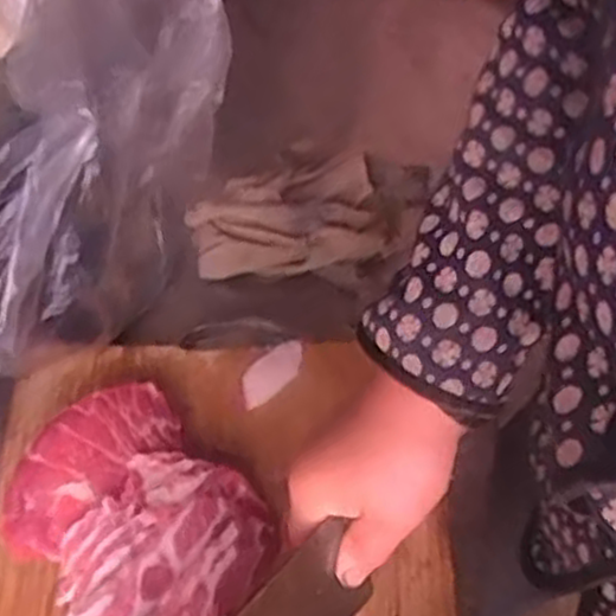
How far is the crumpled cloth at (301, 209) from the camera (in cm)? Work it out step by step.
Opposite edges: (193, 242), (383, 201)
Actual size ≈ 15.5 cm
Size in pixels = √((383 - 193)² + (242 - 201)²) = 194 px
Focal length ≈ 900 px
Depth = focal length × actual size / size in pixels = 900 × 15.5 / 194 = 71.9 cm
